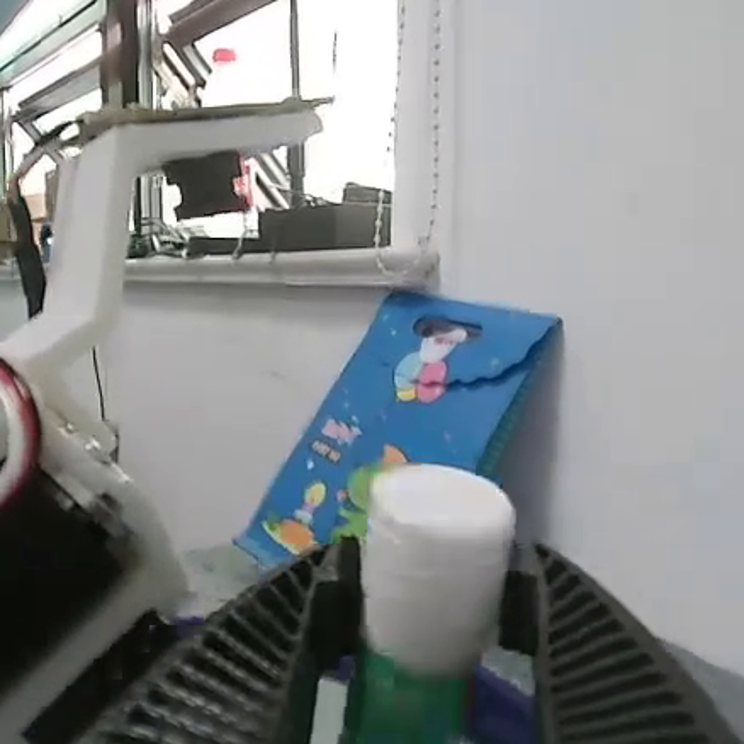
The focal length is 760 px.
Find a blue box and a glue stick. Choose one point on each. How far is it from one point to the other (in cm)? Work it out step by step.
Blue box: at (434, 386), depth ≈ 59.6 cm
Glue stick: at (418, 636), depth ≈ 10.9 cm
Difference in the image plane ≈ 5.0 cm
Depth difference = 59.6 - 10.9 = 48.7 cm
Distance = √(difference in the image plane² + depth difference²) = √(5.0² + 48.7²) = 49.0 cm
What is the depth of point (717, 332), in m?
0.478
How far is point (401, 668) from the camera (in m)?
0.111
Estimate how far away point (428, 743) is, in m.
0.117
